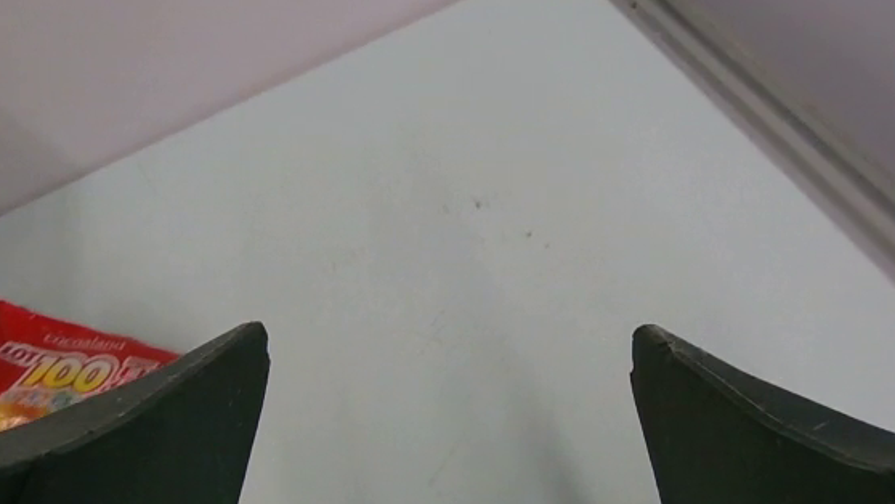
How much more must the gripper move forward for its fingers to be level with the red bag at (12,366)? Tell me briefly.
Approximately 8.7 cm.
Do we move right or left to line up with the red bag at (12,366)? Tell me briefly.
Left, as far as I can tell.
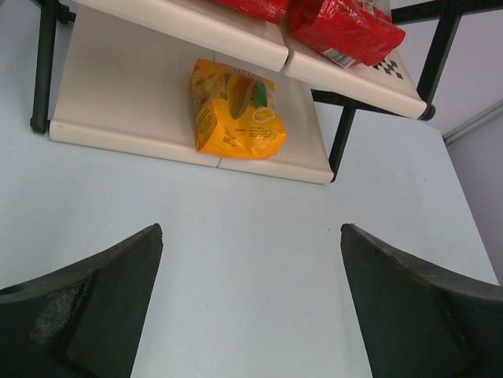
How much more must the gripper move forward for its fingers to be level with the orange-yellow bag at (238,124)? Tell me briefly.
Approximately 26.4 cm.
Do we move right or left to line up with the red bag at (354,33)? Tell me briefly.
Right, as far as I can tell.
